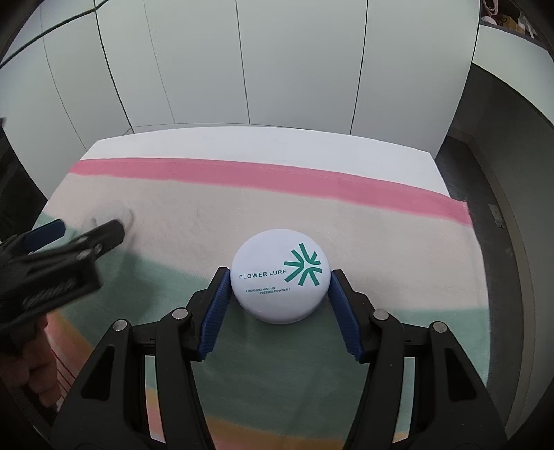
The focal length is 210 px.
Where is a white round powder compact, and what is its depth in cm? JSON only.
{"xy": [280, 277], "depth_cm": 10.4}
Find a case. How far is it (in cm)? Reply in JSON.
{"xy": [116, 213], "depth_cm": 14.2}
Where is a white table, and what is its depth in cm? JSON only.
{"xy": [263, 142], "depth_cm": 18.5}
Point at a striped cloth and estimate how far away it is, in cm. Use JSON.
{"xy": [381, 235], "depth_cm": 12.4}
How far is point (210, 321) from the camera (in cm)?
7.6
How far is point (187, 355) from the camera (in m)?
0.06
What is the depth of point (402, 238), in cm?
12.2
